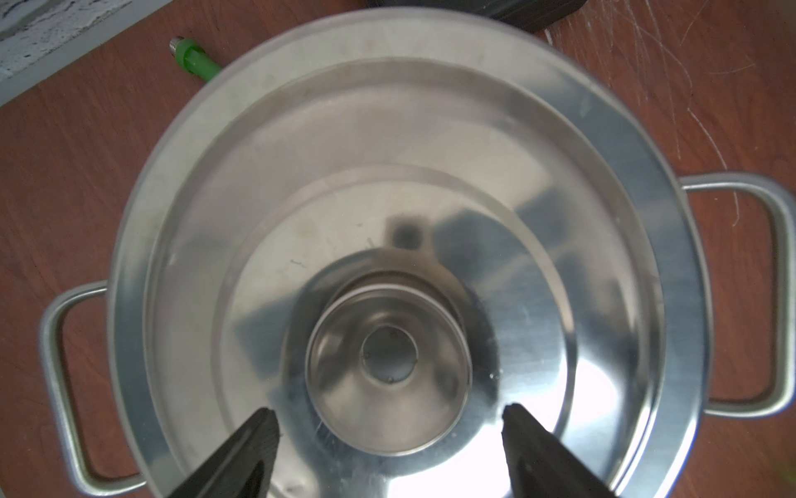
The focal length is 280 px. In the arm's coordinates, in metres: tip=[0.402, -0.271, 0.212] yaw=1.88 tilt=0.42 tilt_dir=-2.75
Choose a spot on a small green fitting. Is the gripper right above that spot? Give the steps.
Small green fitting: at (189, 54)
Where the gripper would land: (399, 298)
Gap right in the image ~ -0.205 m
Gap up in the image ~ 0.226 m
Image right, in the arm's axes = (cos(yaw), sin(yaw)) = (cos(1.88), sin(1.88)) = (-0.304, 0.953)
Image up, in the arm's axes = (-sin(yaw), cos(yaw)) = (-0.953, -0.304)
Move = gap right * image right + gap up * image up = -0.205 * (-0.304, 0.953) + 0.226 * (-0.953, -0.304) = (-0.153, -0.264) m
New position = tip + move = (0.402, -0.271) + (-0.153, -0.264) = (0.249, -0.535) m
Distance to move = sqrt((-0.153)**2 + (-0.264)**2) = 0.305 m
Lined up (within 0.02 m)? 0.305 >= 0.02, so no
